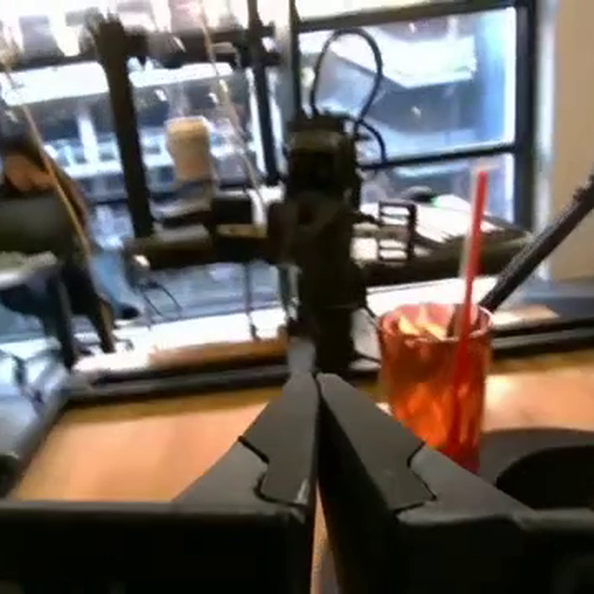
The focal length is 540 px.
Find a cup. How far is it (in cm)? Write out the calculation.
Position in the image: (433, 388)
Edges: (380, 387), (484, 387)
Apparent span = 484 - 380 = 104 px
True span ~ 8.5 cm
Distance from the camera = focal length * true span / apparent span = 540 * 8.5 / 104 = 44.1 cm
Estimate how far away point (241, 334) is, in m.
0.874
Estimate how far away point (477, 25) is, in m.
3.134
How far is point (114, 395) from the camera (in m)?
0.714
